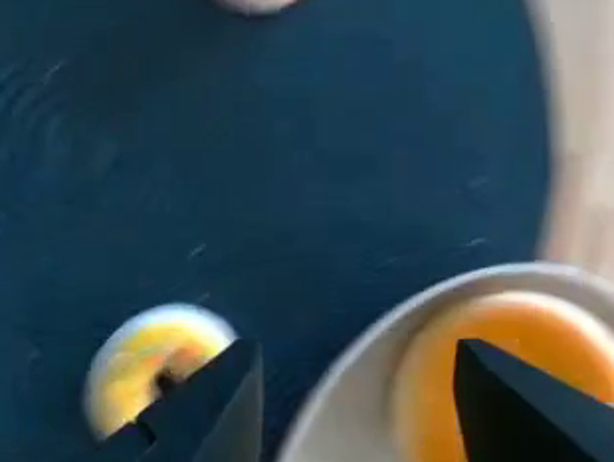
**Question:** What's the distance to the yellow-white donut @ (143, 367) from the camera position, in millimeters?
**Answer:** 196 mm

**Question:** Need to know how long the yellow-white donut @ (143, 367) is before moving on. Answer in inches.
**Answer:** 1.9 in

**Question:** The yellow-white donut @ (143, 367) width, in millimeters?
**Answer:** 21 mm

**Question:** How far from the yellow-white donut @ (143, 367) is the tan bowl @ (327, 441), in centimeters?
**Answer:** 6.6 cm

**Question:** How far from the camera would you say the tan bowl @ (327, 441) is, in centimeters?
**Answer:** 21.4 cm

